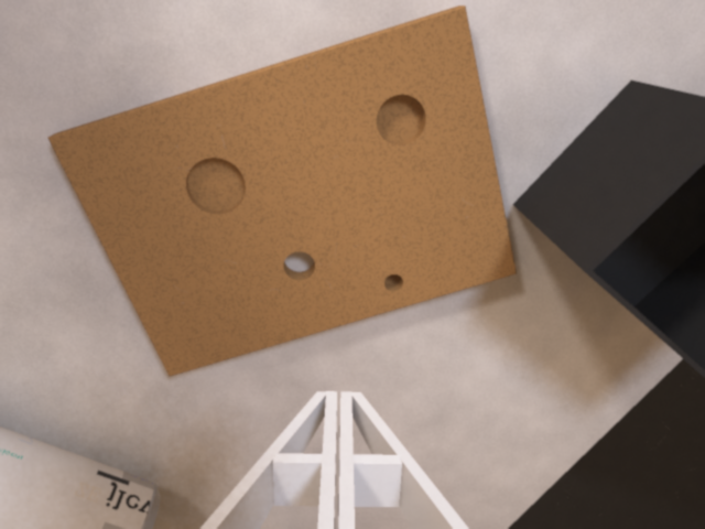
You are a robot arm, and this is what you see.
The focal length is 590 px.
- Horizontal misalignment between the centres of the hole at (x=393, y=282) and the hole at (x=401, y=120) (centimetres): 6.5 cm
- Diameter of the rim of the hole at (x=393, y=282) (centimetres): 0.8 cm
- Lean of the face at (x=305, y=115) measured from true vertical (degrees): 90 deg
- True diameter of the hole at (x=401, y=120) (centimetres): 1.8 cm
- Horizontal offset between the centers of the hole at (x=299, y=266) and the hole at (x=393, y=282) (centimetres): 3.9 cm
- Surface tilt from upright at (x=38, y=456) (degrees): 7 deg
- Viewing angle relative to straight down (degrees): 24 deg
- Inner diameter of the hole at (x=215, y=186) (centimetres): 2.1 cm
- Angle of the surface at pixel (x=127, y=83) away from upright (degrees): 90 deg
